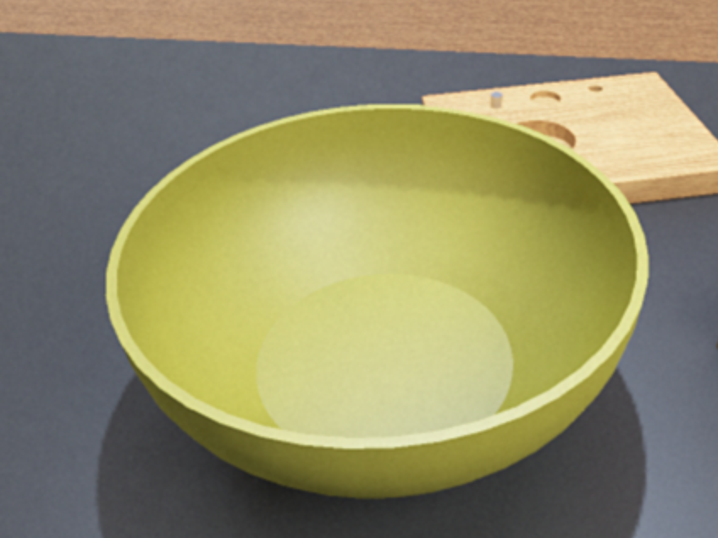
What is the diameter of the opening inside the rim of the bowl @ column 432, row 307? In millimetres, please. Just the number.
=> 225
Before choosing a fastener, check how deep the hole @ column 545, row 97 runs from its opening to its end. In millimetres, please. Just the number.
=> 6
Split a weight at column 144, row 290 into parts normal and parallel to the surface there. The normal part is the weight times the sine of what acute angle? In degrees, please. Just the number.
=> 15
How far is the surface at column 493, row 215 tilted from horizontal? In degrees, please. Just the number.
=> 54
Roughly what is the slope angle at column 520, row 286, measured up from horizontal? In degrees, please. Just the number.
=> 42
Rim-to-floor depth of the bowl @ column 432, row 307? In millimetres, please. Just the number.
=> 81
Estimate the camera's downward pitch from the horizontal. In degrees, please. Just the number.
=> 40
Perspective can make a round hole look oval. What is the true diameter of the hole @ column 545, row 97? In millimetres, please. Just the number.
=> 23
